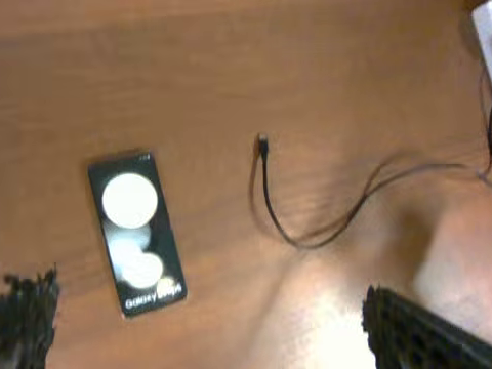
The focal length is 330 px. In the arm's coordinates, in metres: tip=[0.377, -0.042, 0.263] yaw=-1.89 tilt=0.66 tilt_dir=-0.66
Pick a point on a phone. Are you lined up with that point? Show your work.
Phone: at (137, 234)
Where the gripper would land if lowered straight down: (152, 255)
Gap right in the picture ≈ -0.016 m
Gap up in the picture ≈ 0.022 m
Picture right, in the arm's axes = (cos(yaw), sin(yaw)) = (cos(-1.89), sin(-1.89)) = (-0.314, -0.949)
Picture up, in the arm's axes = (-sin(yaw), cos(yaw)) = (0.949, -0.314)
Move = gap right × picture right + gap up × picture up = -0.016 × (-0.314, -0.949) + 0.022 × (0.949, -0.314) = (0.026, 0.008) m
Target = tip + move = (0.377, -0.042) + (0.026, 0.008) = (0.403, -0.034) m
Distance to move = √(0.026² + 0.008²) = 0.027 m
Lined up (within 0.02 m)? 0.027 ≥ 0.02, so no
